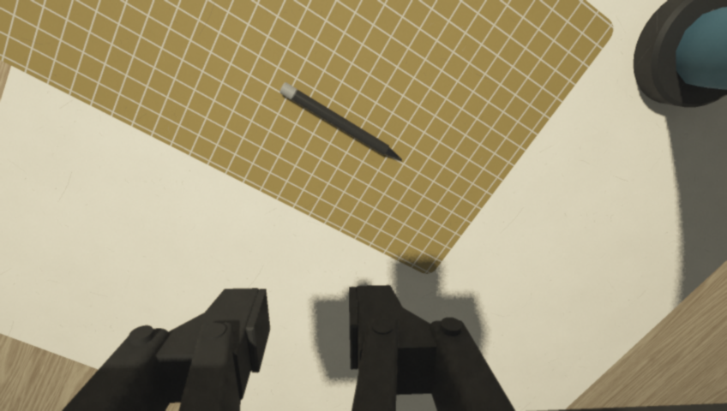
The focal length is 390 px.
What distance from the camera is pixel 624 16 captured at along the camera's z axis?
0.305 meters

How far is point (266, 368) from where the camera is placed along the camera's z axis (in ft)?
1.379

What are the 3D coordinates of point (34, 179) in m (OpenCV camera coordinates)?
(-0.278, -0.022, 0.327)

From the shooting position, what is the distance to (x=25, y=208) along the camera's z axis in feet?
1.103

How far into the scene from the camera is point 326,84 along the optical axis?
309mm

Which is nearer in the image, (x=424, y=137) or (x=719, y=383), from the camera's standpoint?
(x=424, y=137)

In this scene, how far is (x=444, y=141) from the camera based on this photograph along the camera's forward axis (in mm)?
333

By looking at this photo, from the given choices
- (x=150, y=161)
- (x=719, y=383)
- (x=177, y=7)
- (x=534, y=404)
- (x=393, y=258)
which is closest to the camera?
(x=177, y=7)

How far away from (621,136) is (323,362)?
0.367 meters

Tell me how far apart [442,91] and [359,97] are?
6.8cm

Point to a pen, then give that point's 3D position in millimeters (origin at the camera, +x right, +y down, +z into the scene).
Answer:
(337,120), at (-21, -69, 311)

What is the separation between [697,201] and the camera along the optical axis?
1.223 feet

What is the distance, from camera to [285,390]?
0.434m

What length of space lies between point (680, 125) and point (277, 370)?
459 mm

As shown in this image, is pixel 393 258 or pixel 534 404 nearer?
pixel 393 258

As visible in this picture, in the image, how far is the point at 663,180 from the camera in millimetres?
362

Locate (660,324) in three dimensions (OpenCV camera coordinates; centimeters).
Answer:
(104.0, 41.9, 135.2)

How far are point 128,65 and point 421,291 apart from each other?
1.062 feet
